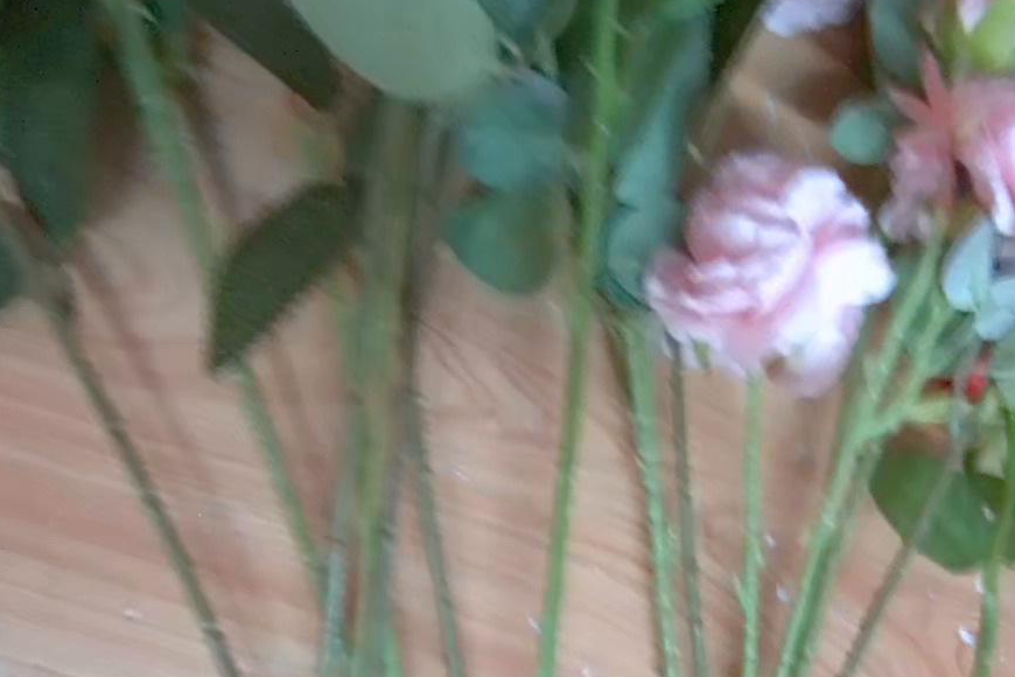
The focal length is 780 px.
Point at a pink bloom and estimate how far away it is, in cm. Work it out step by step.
Pixel: (776, 279)
Edges: (717, 364), (833, 172)
Span in the image = √((833 - 717)² + (364 - 172)²) = 224 px
Physical span ≈ 6.4 cm
Distance = focal length × physical span / span in the image = 780 × 6.4 / 224 = 22.3 cm
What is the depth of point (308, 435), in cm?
22.9
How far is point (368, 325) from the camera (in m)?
0.21
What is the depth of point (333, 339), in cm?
23.6
